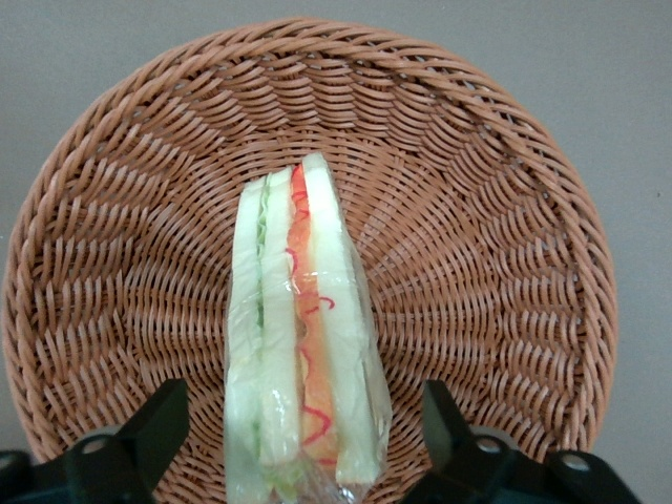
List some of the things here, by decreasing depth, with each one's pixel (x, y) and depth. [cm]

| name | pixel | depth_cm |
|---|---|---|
| brown wicker basket | [485, 254] | 23.0 |
| wrapped sandwich | [308, 411] | 12.9 |

